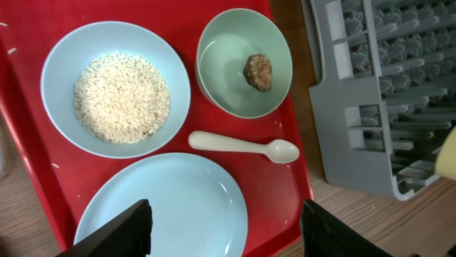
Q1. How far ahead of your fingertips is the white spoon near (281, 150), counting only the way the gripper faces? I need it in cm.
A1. Along the tool axis, the white spoon near (281, 150) sits beyond the tool tip by 20.1 cm.

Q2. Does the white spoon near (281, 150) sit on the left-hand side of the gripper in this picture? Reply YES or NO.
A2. NO.

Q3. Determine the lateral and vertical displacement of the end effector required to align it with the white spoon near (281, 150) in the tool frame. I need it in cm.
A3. To center the white spoon near (281, 150) on the tool axis, the gripper moves 7.3 cm right and 9.4 cm down.

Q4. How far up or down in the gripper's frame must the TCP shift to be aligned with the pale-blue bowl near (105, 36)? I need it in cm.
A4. In the gripper frame, the vertical correction needed to align with the pale-blue bowl near (105, 36) is 5.6 cm up.

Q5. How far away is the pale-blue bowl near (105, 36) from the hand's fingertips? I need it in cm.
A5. The pale-blue bowl near (105, 36) lies roughly 19.4 cm from the fingertips.

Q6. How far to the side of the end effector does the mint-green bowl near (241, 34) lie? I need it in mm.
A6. Centering the tool tip on the mint-green bowl near (241, 34) calls for a sideways translation of 16 mm right.

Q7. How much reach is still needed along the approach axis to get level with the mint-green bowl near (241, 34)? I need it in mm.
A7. Projected onto the approach axis, the distance from the fingertips to the mint-green bowl near (241, 34) comes to 237 mm.

